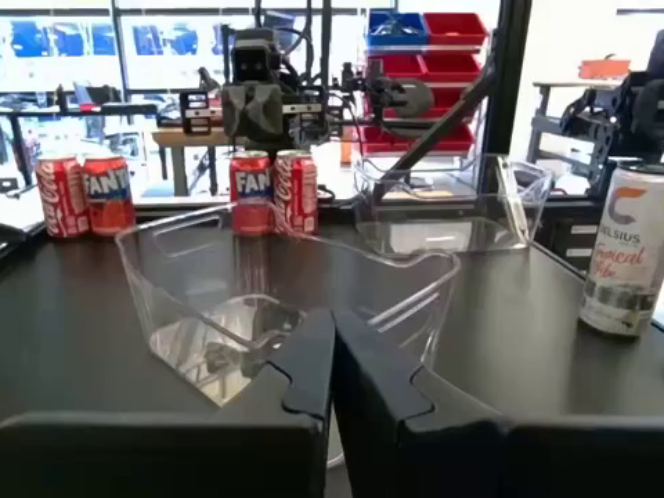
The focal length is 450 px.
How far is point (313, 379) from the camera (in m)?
0.070
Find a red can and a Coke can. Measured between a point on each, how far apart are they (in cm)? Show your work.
Red can: pixel (108, 180), depth ≈ 67.6 cm
Coke can: pixel (58, 170), depth ≈ 65.5 cm
Difference in the image plane ≈ 6.6 cm
Depth difference = 67.6 − 65.5 = 2.1 cm
Total distance = √(difference in the image plane² + depth difference²) = √(6.6² + 2.1²) = 6.9 cm
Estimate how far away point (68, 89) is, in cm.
399.8
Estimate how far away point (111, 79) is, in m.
4.097
